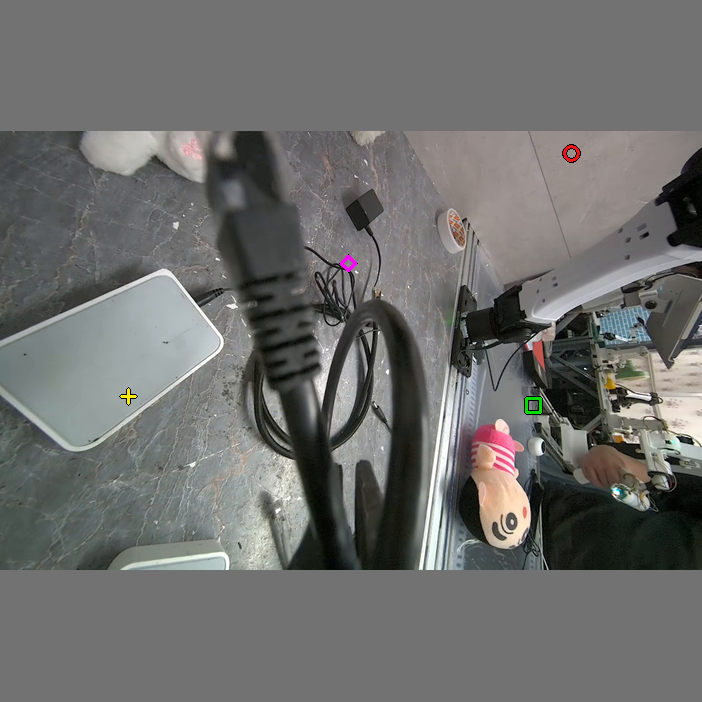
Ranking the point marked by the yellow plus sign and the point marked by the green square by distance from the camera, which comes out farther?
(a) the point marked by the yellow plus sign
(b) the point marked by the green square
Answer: b
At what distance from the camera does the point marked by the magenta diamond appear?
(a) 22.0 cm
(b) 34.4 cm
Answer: b
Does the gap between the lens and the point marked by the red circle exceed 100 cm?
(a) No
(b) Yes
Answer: a
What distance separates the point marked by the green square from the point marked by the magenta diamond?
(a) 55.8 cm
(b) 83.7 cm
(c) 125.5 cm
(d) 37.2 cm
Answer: b
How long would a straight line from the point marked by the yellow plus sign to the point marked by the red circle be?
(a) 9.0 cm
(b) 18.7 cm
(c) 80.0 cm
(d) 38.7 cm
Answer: c
